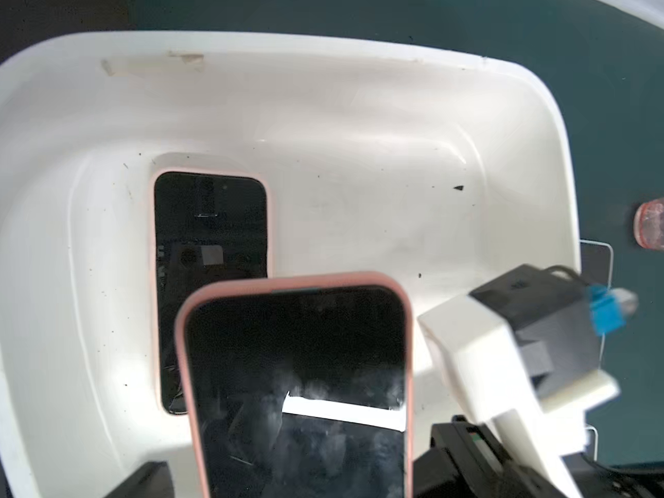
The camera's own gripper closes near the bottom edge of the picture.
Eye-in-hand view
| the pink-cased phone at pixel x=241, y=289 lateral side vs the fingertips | left |
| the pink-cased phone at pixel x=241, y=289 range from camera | 9.7 centimetres |
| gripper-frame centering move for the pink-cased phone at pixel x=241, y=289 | left by 2.7 centimetres; up by 4.4 centimetres |
